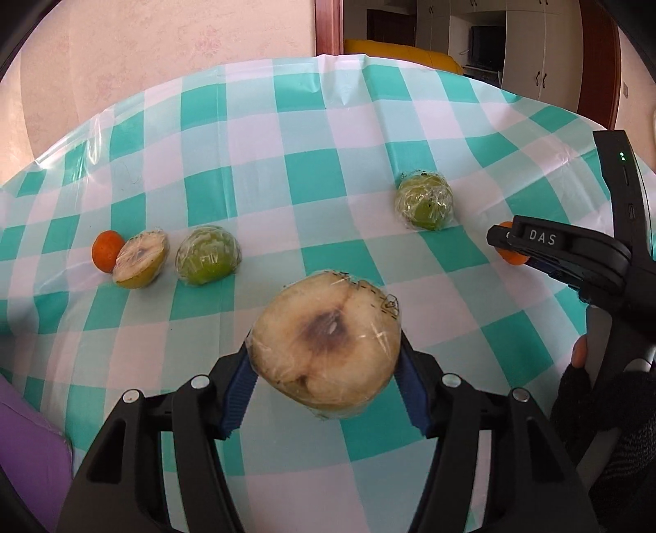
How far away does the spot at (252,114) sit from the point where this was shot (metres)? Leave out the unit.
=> 0.234
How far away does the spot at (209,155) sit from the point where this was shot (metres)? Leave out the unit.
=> 0.231
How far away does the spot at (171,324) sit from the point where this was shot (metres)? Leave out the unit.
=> 0.165
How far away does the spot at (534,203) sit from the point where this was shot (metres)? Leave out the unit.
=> 0.185
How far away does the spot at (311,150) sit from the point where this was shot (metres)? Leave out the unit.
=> 0.248
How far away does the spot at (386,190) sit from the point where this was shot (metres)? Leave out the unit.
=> 0.256
